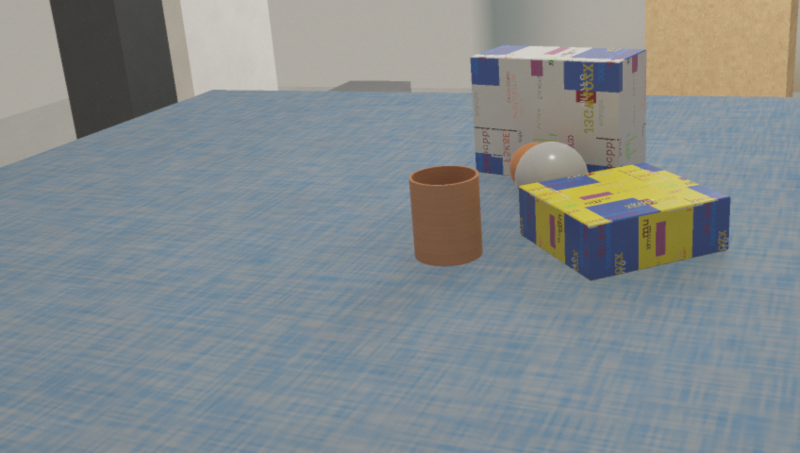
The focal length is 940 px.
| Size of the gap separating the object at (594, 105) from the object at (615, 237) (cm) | 5.7 cm |
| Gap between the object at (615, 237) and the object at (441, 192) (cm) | 3.6 cm |
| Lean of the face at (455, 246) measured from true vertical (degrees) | 0° |
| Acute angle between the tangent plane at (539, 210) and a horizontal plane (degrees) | 90° |
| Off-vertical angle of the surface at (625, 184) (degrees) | 90° |
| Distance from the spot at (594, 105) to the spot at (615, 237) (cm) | 20.0 cm |
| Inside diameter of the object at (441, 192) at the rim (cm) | 4.6 cm |
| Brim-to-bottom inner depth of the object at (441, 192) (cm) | 5.7 cm |
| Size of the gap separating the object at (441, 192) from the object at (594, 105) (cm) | 15.9 cm |
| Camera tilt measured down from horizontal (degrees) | 20° |
